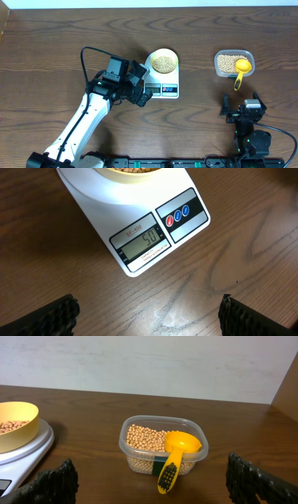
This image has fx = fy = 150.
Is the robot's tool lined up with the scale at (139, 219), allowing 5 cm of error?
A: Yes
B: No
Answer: A
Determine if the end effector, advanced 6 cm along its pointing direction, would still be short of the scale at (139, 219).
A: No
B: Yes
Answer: B
